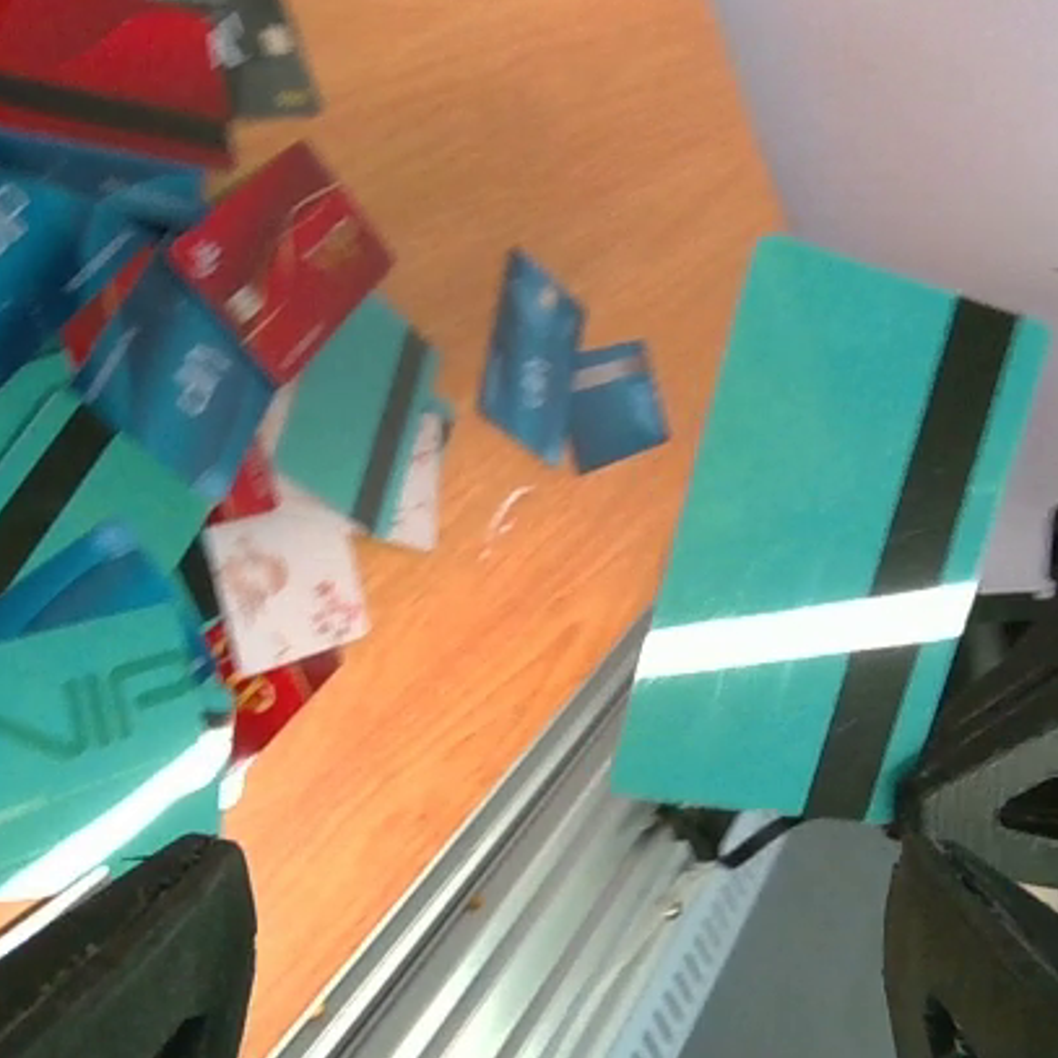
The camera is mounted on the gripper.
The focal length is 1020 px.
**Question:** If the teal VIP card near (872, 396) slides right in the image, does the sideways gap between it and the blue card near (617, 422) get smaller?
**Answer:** No

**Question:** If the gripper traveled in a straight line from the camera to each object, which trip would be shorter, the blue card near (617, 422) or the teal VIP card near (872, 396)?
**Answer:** The teal VIP card

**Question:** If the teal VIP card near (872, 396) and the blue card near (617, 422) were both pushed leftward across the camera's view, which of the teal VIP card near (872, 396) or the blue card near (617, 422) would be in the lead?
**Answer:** The blue card

